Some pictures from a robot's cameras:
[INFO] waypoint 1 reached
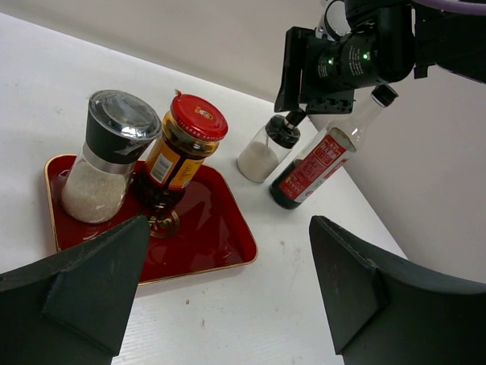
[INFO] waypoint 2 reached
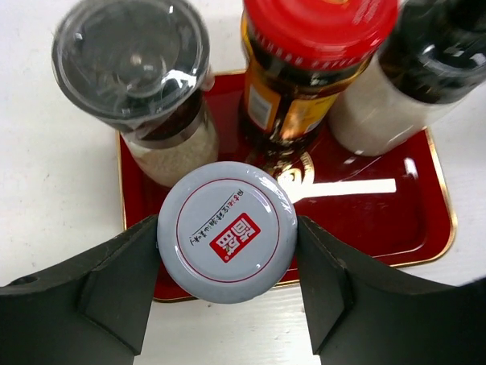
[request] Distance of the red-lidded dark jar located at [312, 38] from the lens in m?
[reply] 0.126 m
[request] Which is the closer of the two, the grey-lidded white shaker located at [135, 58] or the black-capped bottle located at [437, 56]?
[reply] The grey-lidded white shaker
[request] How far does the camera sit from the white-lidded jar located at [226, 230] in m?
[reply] 0.135 m
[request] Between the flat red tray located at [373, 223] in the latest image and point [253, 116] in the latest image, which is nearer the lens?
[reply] Point [253, 116] in the latest image
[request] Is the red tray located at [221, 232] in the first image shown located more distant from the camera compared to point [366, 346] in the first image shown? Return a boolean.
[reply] True
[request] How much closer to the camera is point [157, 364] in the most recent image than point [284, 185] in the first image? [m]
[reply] 0.315 m
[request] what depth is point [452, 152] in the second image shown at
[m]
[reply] 0.266 m
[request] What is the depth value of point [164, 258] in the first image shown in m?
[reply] 0.349 m
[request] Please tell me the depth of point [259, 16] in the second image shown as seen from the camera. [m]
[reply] 0.128 m
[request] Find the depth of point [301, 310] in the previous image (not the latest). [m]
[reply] 0.419 m
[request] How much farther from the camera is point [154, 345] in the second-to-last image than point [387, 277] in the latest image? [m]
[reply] 0.211 m
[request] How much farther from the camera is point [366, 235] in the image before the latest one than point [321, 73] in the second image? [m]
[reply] 0.526 m
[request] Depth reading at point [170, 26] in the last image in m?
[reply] 0.127 m
